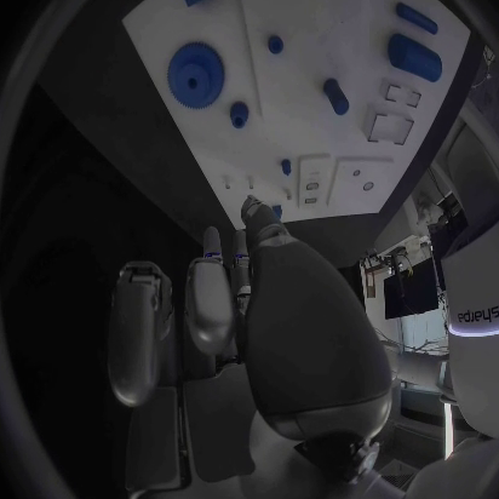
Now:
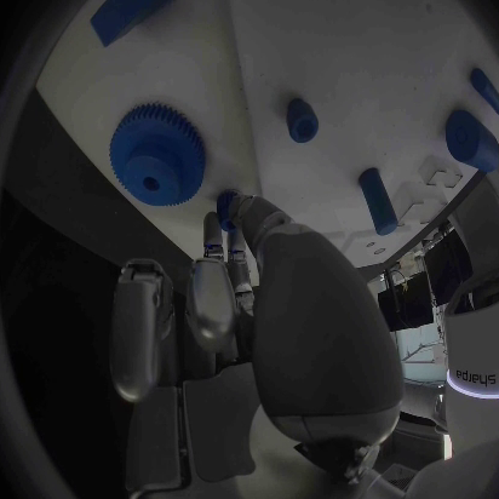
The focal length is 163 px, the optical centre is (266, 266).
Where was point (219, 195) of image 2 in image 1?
[232, 107]
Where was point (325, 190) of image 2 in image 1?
[301, 97]
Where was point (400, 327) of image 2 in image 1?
[405, 313]
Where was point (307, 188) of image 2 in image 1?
[288, 94]
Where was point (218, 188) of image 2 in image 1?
[231, 99]
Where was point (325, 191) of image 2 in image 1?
[301, 98]
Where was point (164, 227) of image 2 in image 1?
[188, 135]
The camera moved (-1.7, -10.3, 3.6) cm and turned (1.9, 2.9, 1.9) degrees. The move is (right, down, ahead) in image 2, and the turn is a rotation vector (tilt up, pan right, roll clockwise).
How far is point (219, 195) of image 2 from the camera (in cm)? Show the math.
Match in image 1: (232, 107)
Lens distortion: too large to triangulate
Depth by eye ~ 12.5 cm
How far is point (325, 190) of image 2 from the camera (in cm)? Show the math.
Match in image 1: (301, 97)
Lens distortion: too large to triangulate
Depth by eye ~ 11.3 cm
